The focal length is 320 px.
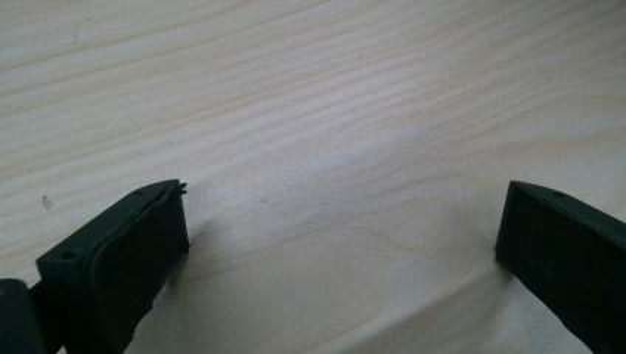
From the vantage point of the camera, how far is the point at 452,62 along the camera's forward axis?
0.13m

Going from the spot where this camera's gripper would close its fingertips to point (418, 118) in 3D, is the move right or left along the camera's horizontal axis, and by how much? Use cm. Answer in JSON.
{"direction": "right", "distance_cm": 2.9}

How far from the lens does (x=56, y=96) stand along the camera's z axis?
0.408 feet

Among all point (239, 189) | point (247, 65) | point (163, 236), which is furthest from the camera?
point (247, 65)

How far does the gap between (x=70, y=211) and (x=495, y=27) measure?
7.11 inches

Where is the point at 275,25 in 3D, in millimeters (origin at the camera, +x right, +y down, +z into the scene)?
(-17, -67, 141)

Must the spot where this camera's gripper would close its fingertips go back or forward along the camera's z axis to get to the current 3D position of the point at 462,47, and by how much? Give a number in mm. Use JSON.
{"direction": "forward", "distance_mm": 21}

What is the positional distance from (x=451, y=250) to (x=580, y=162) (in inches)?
2.31

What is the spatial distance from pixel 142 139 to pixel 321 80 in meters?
0.07

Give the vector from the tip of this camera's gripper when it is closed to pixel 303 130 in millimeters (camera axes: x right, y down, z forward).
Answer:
(-13, -24, 3)

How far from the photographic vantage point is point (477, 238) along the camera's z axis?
9.9 centimetres

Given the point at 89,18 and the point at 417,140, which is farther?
the point at 89,18

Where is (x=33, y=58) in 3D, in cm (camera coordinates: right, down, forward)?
(-11.7, -5.0, 13.3)

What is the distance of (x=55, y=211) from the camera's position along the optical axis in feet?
0.34

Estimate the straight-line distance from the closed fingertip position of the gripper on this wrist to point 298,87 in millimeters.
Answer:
46

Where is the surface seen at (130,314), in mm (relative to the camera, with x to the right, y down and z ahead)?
(-37, 28, 65)

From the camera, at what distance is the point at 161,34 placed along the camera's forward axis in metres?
0.14

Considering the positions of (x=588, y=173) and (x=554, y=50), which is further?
(x=554, y=50)

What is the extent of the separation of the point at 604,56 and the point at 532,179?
7.3cm

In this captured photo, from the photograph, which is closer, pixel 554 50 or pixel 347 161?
pixel 347 161

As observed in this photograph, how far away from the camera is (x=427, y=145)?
0.371 feet

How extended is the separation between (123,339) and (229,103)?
85 mm

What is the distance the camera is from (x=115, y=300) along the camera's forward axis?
0.06m

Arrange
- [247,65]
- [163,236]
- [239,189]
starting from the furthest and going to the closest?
[247,65], [239,189], [163,236]

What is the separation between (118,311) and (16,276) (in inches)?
2.39

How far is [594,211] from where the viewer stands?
0.210 feet

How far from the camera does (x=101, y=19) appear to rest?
0.470 feet
